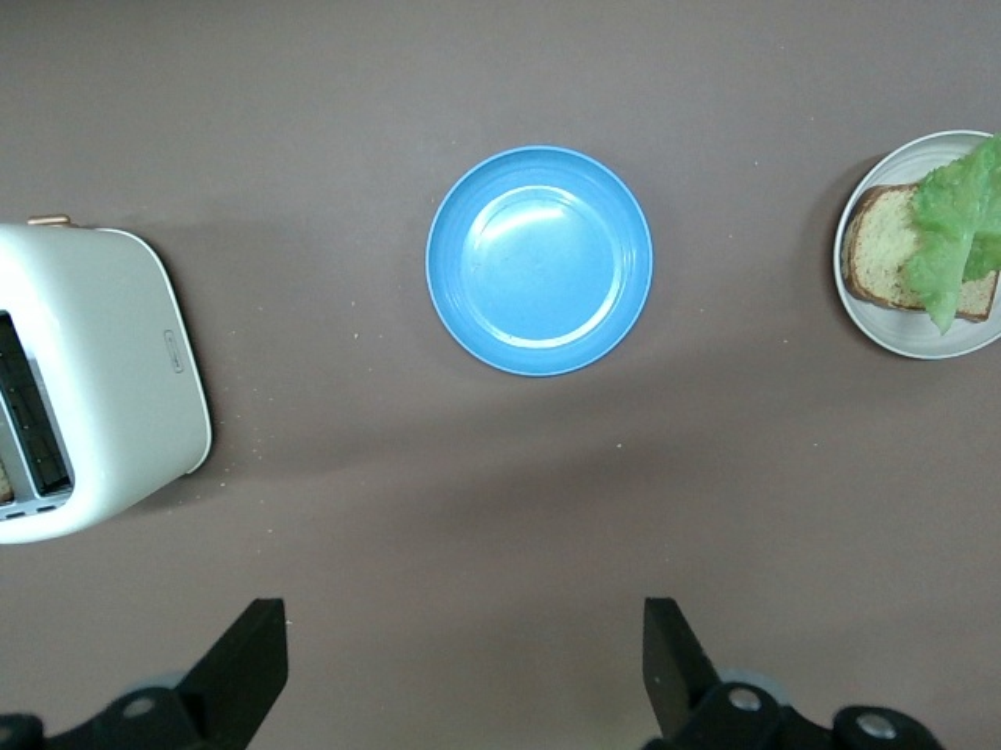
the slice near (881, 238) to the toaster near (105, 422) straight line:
25.4 inches
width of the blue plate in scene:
7.8 inches
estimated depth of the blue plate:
21.4 inches
